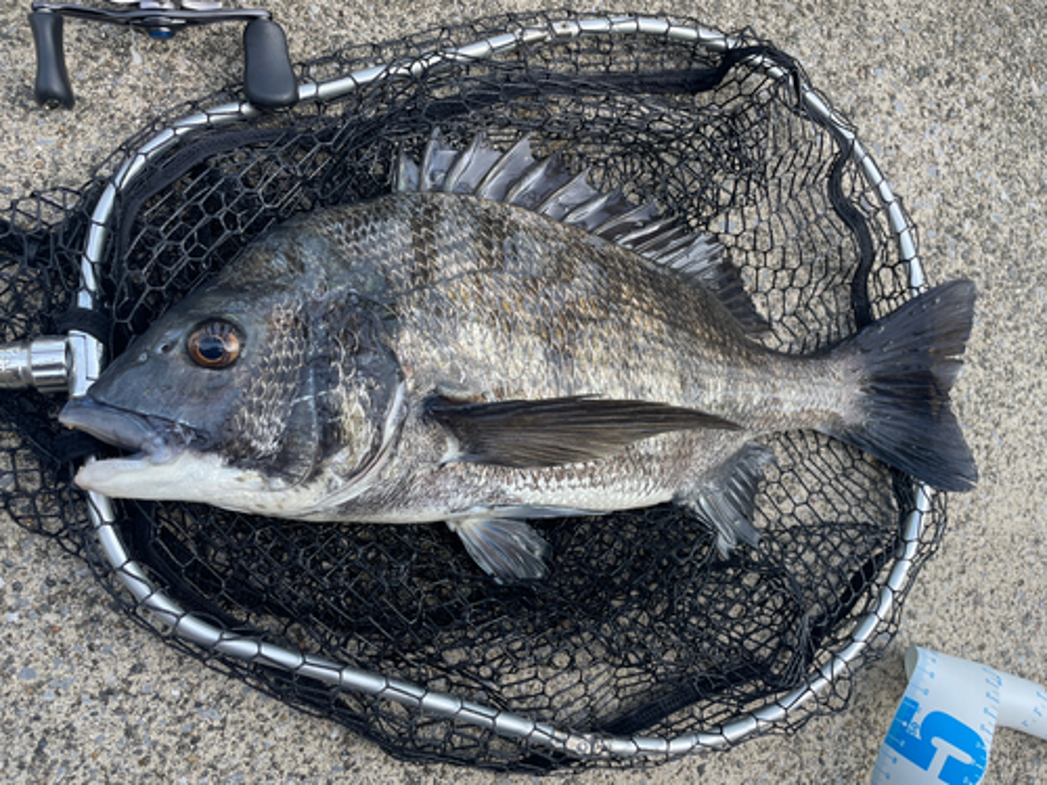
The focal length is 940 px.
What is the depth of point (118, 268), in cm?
41.2
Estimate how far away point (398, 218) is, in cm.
42.2
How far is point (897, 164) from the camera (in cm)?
62.5
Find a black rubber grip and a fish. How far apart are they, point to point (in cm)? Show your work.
Black rubber grip: pixel (51, 61), depth ≈ 43.9 cm
Fish: pixel (505, 369), depth ≈ 42.1 cm
Difference across the image ≈ 25.7 cm
Depth difference = 43.9 - 42.1 = 1.8 cm
Straight-line distance = sqrt(difference across the image^2 + depth difference^2) = sqrt(25.7^2 + 1.8^2) = 25.8 cm
